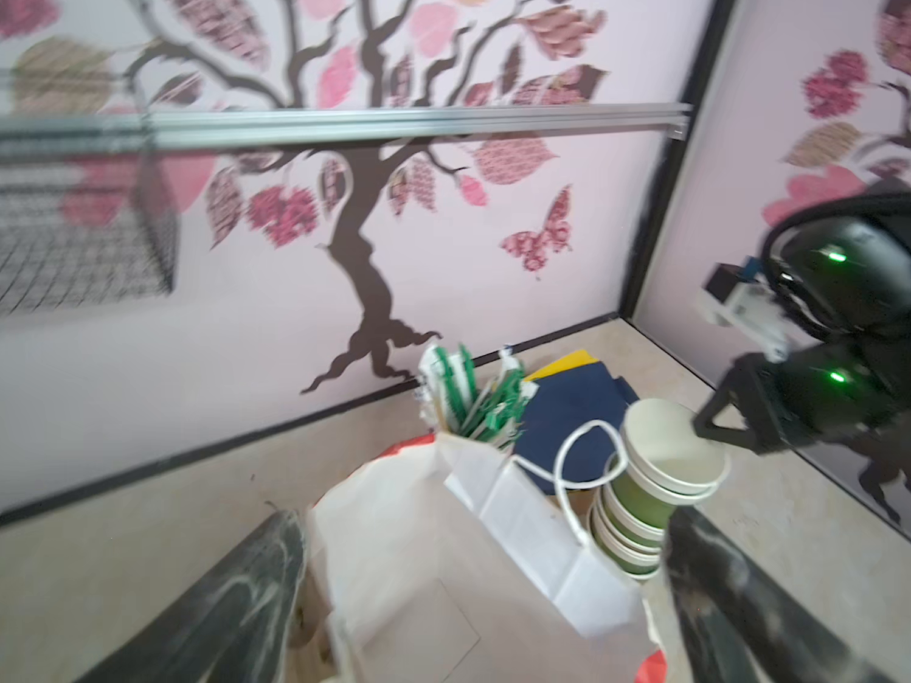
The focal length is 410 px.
<question>What's the spacing between the jaw tips and the top cup at (672,453) in inches? Answer in JSON.</question>
<answer>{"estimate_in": 13.7}</answer>
